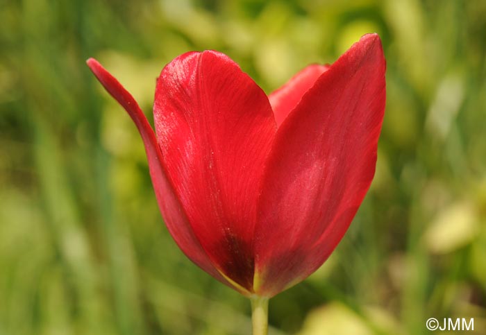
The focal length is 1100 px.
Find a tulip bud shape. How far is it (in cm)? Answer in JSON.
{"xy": [260, 161], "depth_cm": 21.5}
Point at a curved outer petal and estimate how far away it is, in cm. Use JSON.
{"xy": [321, 169], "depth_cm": 21.1}
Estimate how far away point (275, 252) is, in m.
0.217
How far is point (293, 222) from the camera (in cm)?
21.4
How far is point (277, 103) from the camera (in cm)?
24.1
